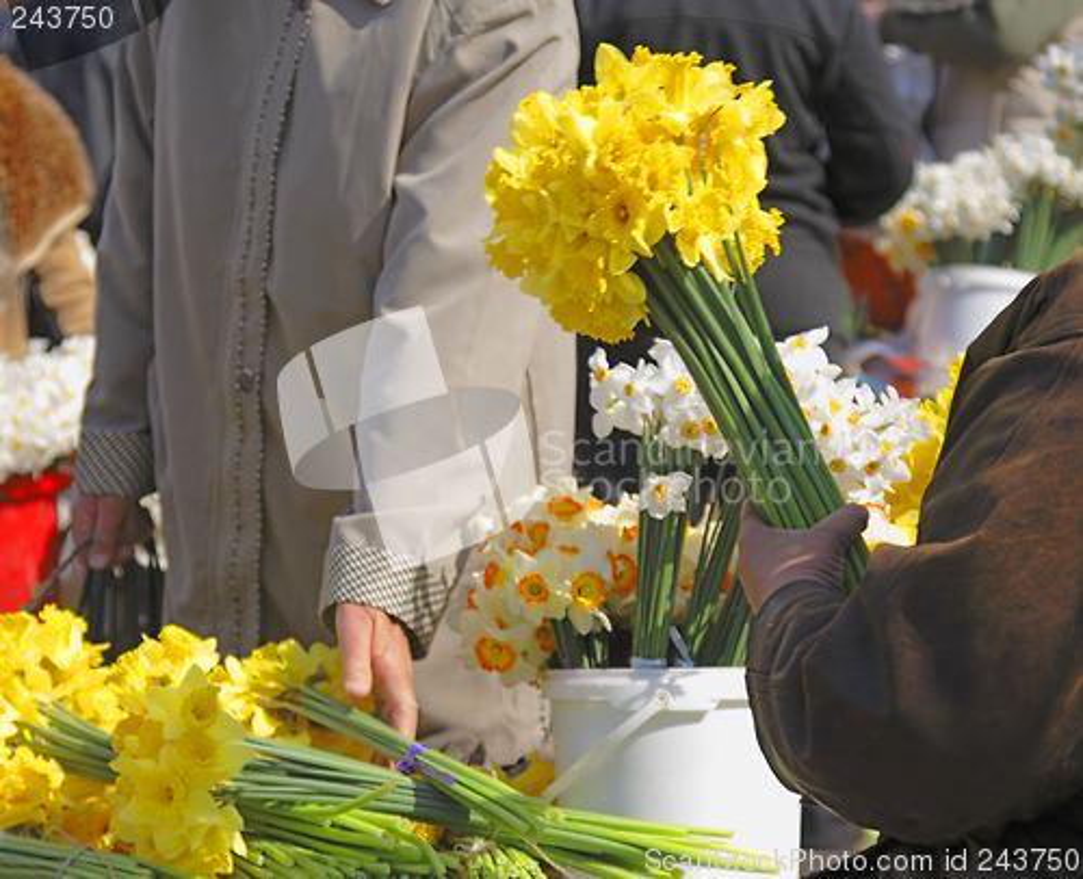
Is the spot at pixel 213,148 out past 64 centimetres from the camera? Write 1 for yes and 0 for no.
1
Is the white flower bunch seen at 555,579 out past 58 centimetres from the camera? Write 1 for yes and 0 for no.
1
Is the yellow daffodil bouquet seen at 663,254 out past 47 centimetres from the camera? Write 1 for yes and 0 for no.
1
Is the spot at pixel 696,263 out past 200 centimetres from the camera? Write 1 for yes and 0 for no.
0
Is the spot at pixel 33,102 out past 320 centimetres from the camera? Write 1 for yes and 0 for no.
0
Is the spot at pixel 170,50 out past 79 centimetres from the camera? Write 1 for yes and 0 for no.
1
